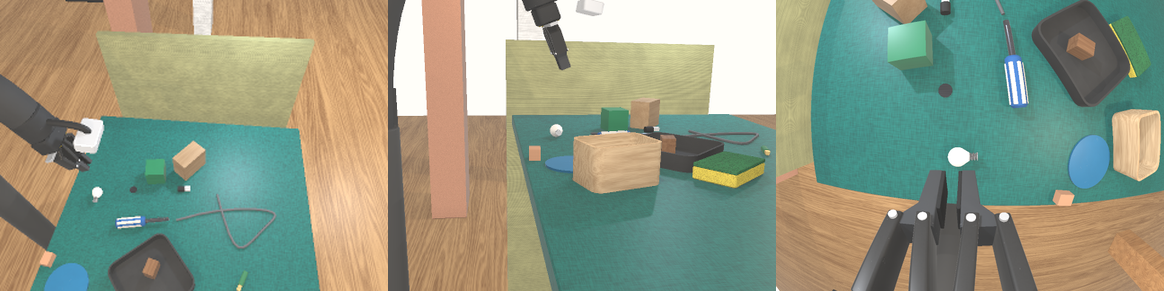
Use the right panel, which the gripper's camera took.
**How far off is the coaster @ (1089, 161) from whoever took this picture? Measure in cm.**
26.6 cm

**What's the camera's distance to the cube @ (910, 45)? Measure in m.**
0.187 m

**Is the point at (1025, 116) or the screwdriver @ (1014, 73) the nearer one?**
the screwdriver @ (1014, 73)

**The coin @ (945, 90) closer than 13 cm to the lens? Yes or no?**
no

